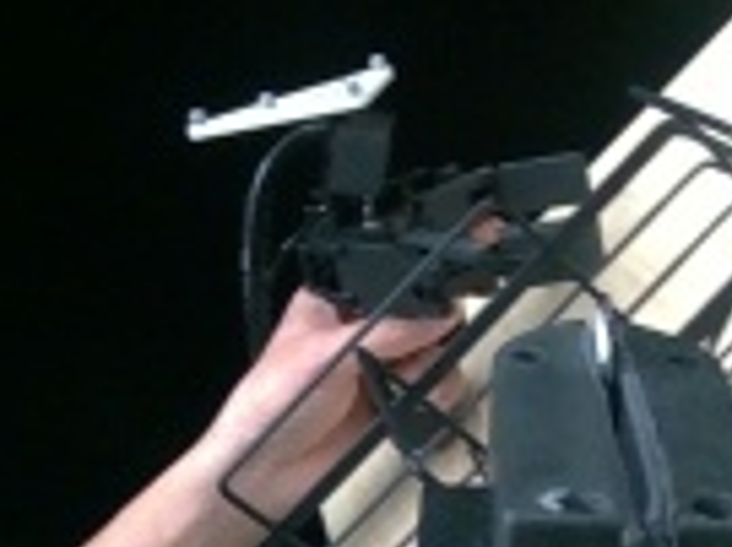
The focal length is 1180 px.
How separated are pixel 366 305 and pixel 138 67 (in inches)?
29.61

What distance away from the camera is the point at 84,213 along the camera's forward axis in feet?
4.020

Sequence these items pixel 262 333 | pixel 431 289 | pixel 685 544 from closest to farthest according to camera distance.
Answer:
pixel 685 544, pixel 431 289, pixel 262 333

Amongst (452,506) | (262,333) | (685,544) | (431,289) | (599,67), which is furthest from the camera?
(599,67)

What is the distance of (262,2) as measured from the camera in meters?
1.164

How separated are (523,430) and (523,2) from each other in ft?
3.827

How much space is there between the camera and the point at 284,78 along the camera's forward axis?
120.2 cm

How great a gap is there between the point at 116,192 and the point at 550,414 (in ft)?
3.801

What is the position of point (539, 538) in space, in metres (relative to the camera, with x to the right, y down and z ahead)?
(0.012, 0.018, 0.079)

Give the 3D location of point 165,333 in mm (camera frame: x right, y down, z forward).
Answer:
(-214, 66, 1302)

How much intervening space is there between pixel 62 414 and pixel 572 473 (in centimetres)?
130.1

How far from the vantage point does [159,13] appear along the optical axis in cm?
114.9

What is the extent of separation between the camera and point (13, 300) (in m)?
1.256

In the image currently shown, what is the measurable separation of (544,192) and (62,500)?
99.1cm

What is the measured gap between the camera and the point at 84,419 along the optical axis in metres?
1.339

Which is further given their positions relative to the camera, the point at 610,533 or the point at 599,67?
the point at 599,67

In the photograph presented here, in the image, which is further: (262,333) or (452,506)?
(262,333)

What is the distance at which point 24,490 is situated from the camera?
136.3 centimetres

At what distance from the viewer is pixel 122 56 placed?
3.805 feet

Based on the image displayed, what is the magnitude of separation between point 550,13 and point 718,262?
0.788 meters

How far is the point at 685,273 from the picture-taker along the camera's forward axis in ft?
1.620

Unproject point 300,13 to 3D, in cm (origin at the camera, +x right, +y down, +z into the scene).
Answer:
(-6.0, -25.3, 117.6)

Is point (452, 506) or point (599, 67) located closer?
point (452, 506)
